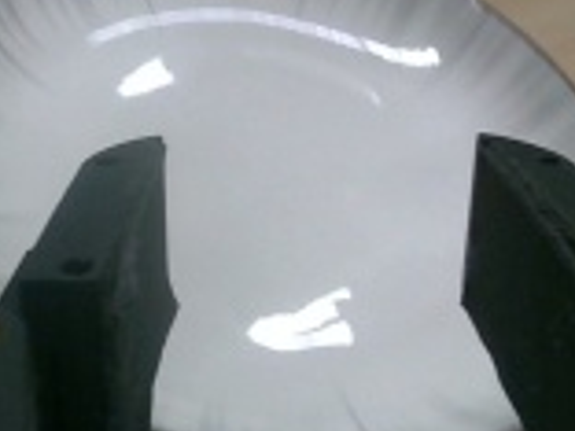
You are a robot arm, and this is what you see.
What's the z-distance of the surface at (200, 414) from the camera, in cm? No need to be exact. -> About 16 cm.
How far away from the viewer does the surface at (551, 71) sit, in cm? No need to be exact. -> It's roughly 24 cm from the lens.
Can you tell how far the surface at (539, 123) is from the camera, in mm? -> Around 237 mm.
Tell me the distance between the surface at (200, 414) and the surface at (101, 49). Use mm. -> Around 119 mm.
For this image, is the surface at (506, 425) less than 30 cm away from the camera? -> yes
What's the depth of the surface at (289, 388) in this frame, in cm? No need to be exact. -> 19 cm or so.
